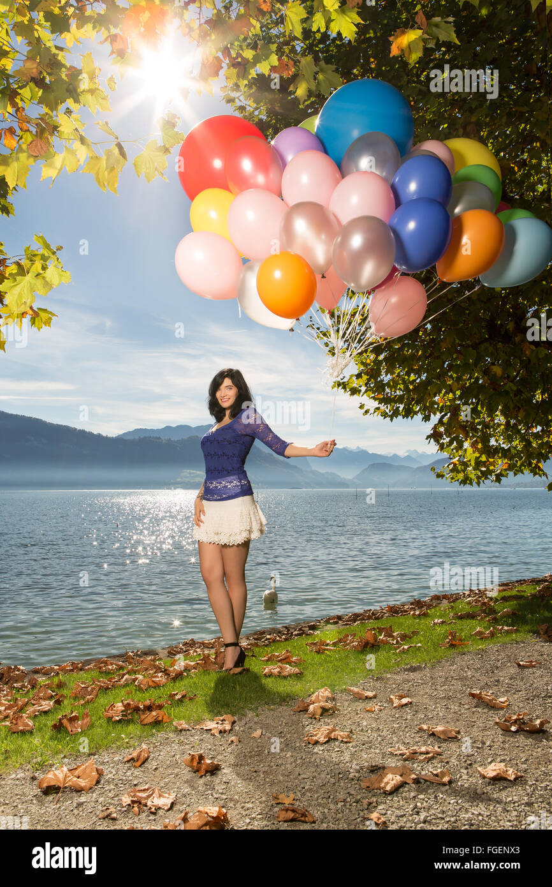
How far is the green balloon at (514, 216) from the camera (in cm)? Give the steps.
Edges: (500, 219), (532, 213)
Actual size ~ 31.2 cm
Apparent size = sqrt((532 - 500)**2 + (219 - 213)**2) = 33 px
Focal length ~ 500 px
Distance from the camera = focal length * actual size / apparent size = 500 * 31.2 / 33 = 472.7 cm
